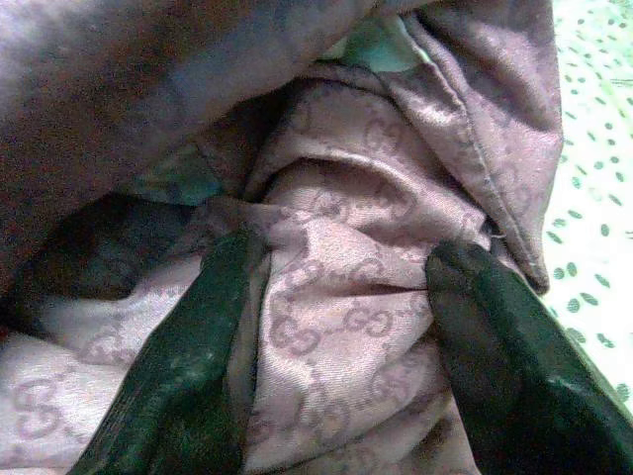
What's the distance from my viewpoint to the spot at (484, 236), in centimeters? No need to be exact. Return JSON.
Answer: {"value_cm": 11}
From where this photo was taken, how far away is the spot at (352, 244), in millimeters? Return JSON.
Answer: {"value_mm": 90}
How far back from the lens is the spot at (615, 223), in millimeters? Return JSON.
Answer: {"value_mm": 166}
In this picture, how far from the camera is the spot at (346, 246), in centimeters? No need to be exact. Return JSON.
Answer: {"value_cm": 9}
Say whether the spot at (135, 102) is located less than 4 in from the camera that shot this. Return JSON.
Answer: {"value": true}
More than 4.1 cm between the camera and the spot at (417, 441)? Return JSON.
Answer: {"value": true}
